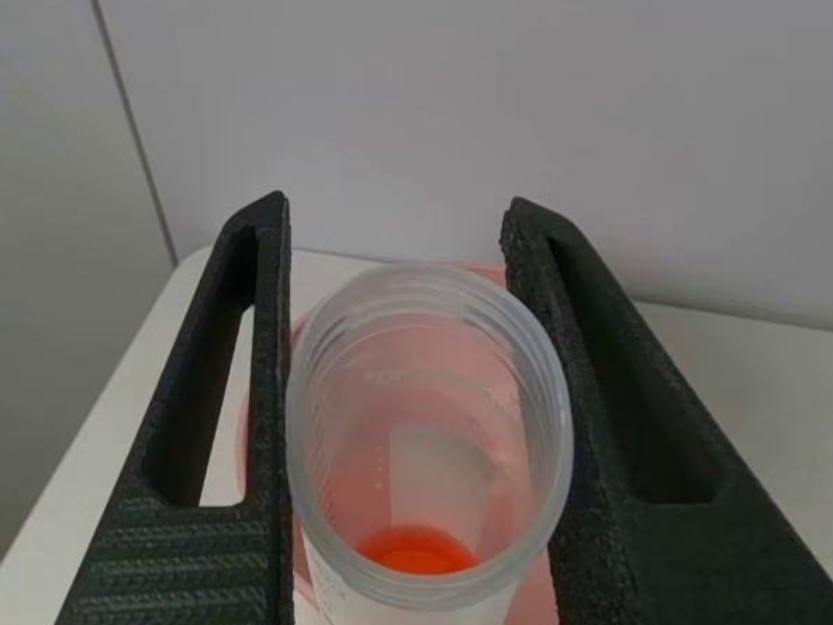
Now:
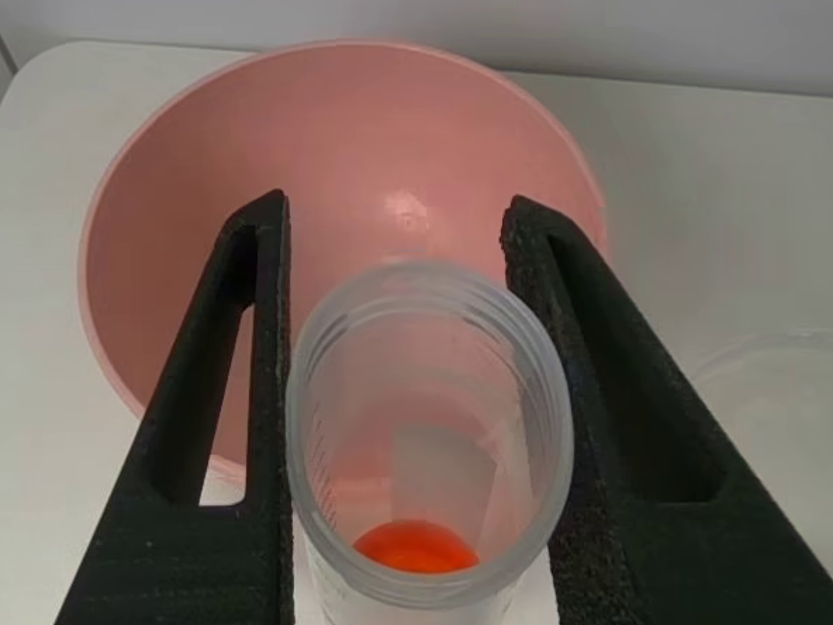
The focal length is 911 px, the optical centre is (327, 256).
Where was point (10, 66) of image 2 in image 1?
[172, 258]
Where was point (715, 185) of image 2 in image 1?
[803, 416]
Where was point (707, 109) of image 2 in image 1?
[796, 346]
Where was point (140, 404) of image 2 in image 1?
hidden
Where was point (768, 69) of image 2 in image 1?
out of view
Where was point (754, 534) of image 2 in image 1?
on the gripper
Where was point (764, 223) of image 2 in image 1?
out of view
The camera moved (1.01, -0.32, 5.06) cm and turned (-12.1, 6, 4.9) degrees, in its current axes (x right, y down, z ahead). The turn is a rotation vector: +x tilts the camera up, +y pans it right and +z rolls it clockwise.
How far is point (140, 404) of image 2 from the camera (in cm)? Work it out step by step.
Match in image 1: hidden, so can't triangulate
Depth ≈ 23.5 cm
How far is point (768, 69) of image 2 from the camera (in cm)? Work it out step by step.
Match in image 1: out of view, so can't triangulate
Depth ≈ 36.1 cm
